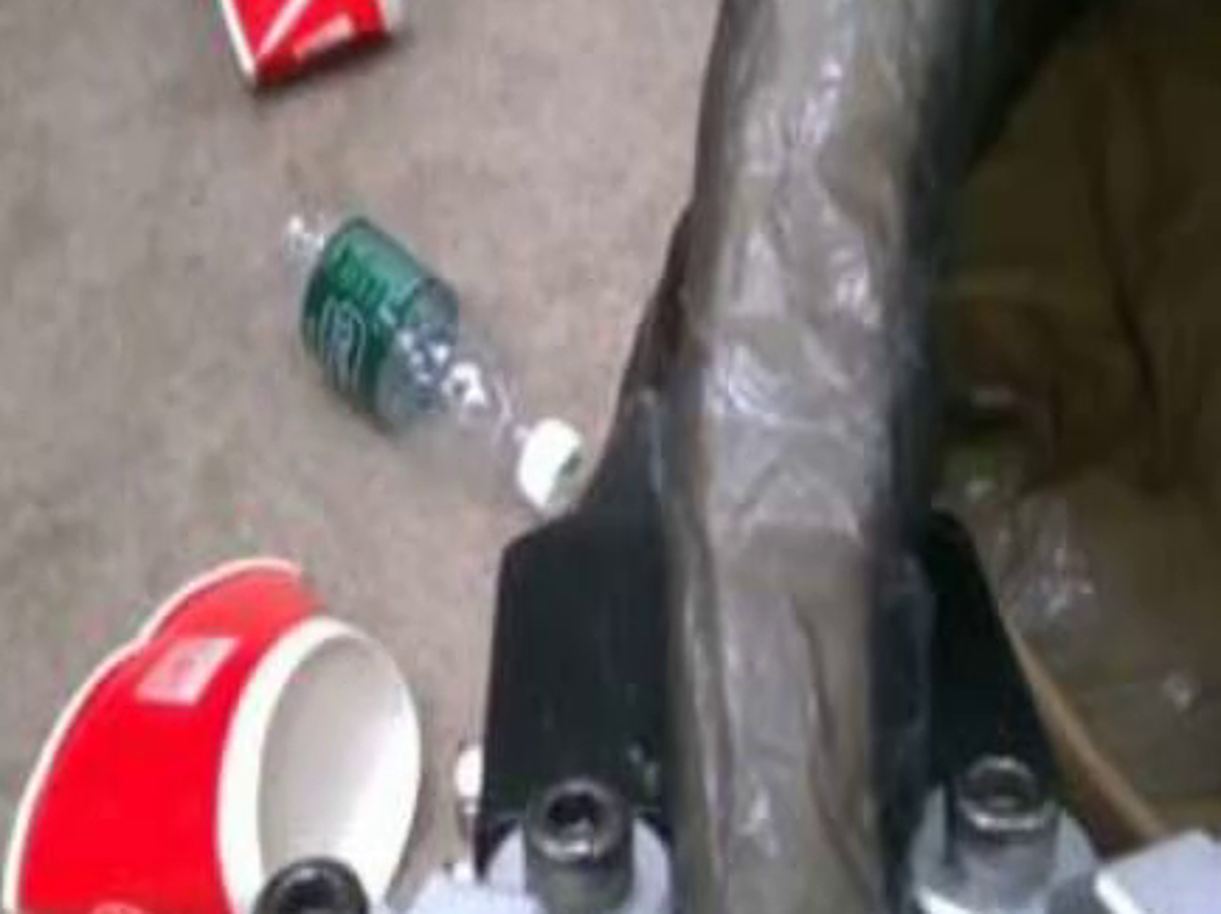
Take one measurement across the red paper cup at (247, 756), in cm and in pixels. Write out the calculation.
Actual span ≈ 13.7 cm
Edge pixels: (54, 725), (418, 785)
Span in pixels = √((418 − 54)² + (785 − 725)²) = 369 px
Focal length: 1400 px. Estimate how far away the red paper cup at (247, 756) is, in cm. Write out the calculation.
Distance from the camera = focal length × actual span / span in pixels = 1400 × 13.7 / 369 = 52.0 cm
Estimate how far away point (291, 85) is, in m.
0.871
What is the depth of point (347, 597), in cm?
62.8
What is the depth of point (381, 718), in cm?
53.0
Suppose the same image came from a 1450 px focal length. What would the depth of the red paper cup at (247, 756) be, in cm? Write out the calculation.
Distance from the camera = focal length × actual span / span in pixels = 1450 × 13.7 / 369 = 53.8 cm
